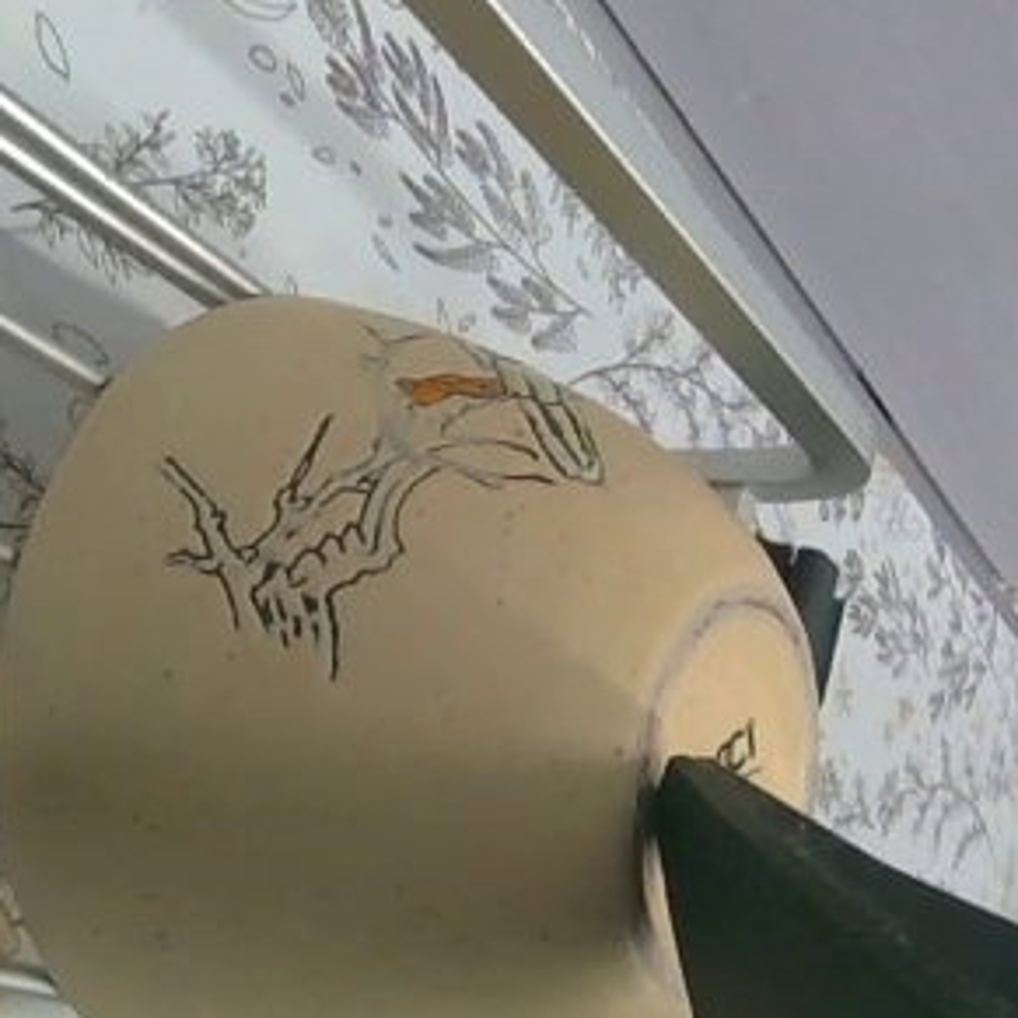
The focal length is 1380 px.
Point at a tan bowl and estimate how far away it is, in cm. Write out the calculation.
Position in the image: (376, 620)
Edge pixels: (23, 562), (655, 878)
Size in the image = √((655 − 23)² + (878 − 562)²) = 707 px
True size ≈ 7.3 cm
Distance = focal length × true size / size in the image = 1380 × 7.3 / 707 = 14.2 cm
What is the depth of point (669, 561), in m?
0.142
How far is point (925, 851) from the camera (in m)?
0.534
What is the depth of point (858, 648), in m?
0.469
